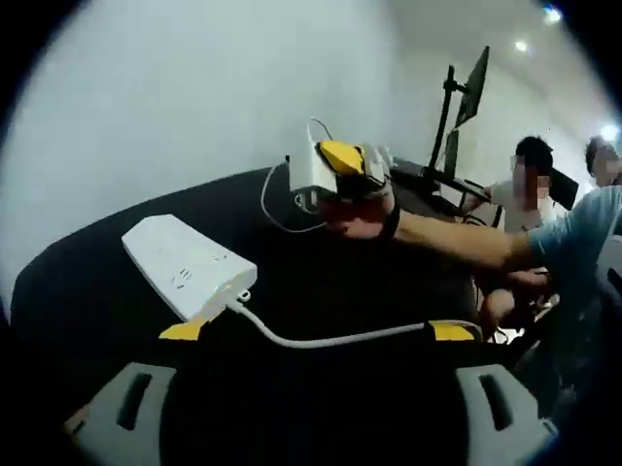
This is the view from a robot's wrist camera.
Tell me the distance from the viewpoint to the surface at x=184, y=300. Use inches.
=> roughly 6.0 inches
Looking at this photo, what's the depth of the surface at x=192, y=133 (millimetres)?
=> roughly 422 millimetres
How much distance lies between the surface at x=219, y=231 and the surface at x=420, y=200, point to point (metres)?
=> roughly 0.667 metres
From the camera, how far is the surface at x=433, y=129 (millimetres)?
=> roughly 1762 millimetres
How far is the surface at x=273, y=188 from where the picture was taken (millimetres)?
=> roughly 528 millimetres
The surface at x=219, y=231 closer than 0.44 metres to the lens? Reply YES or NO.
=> YES
